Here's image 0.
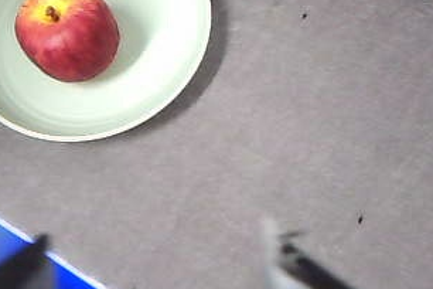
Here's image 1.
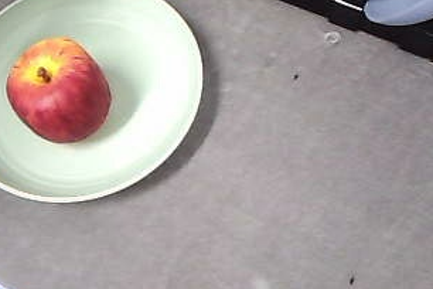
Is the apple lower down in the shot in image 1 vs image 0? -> yes
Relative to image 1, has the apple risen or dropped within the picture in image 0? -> risen
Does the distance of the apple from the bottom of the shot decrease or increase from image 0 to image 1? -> decrease
